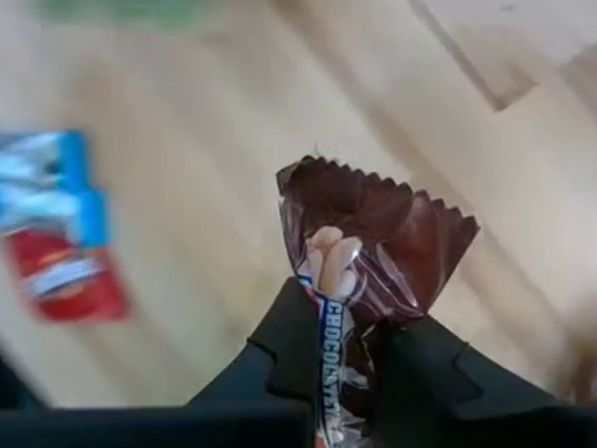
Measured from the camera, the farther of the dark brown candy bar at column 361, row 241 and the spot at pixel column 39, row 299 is the spot at pixel column 39, row 299.
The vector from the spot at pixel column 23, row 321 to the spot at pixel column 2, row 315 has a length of two centimetres.
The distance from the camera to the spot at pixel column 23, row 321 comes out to thirty-five centimetres.
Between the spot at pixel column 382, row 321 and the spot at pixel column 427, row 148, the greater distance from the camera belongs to the spot at pixel column 427, row 148.
